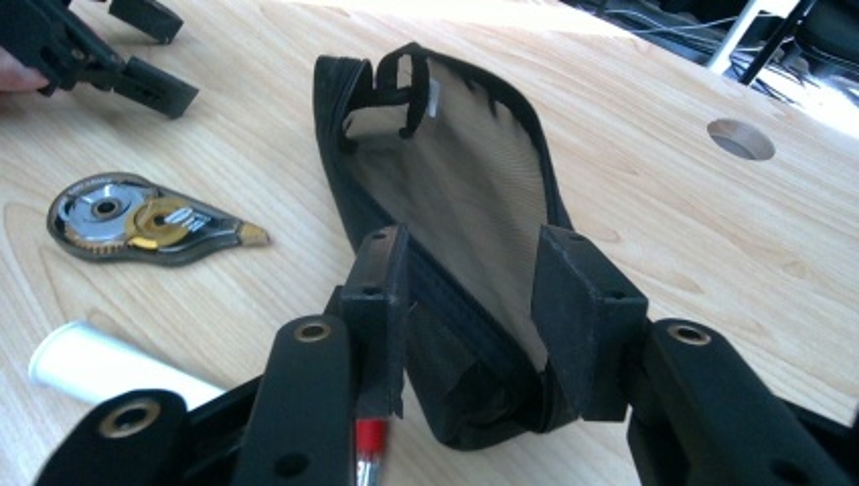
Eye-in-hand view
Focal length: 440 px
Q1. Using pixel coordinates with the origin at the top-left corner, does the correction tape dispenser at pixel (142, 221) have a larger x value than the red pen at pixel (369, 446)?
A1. No.

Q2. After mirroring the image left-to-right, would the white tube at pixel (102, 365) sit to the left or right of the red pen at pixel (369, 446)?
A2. Right.

